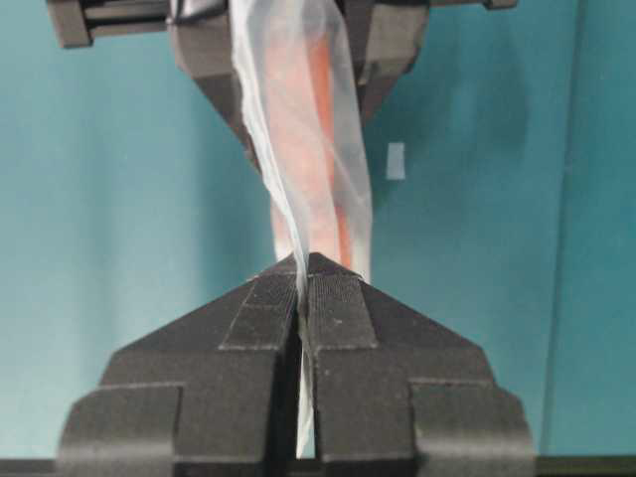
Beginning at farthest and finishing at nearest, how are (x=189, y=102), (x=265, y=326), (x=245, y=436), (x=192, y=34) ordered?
(x=189, y=102) > (x=192, y=34) > (x=265, y=326) > (x=245, y=436)

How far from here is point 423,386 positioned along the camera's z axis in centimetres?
8.0

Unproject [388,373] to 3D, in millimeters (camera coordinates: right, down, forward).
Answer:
(10, 16, 83)

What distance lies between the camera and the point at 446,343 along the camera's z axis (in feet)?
0.303

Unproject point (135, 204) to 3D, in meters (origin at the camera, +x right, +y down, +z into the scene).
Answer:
(-0.090, -0.022, 0.326)

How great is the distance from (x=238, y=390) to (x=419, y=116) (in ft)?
0.846

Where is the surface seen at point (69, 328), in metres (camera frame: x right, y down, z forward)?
(-0.130, 0.043, 0.343)

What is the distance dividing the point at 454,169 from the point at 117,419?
10.68 inches

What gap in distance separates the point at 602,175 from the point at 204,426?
0.303 meters

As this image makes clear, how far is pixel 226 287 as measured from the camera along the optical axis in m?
0.339

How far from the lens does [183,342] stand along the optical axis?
94mm

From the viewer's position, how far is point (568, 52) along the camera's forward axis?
0.311 meters

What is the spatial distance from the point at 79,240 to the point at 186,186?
0.206ft

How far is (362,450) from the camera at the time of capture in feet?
0.254

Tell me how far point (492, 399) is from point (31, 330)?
0.316m

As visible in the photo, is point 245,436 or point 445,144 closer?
point 245,436

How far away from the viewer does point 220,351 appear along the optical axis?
0.091 metres

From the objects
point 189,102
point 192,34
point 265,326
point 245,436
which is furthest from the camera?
point 189,102

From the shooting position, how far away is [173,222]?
0.329 m

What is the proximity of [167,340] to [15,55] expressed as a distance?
0.264 metres

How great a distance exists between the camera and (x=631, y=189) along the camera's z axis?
33.0 centimetres

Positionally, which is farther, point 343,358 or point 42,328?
point 42,328

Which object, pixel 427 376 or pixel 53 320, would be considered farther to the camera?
pixel 53 320
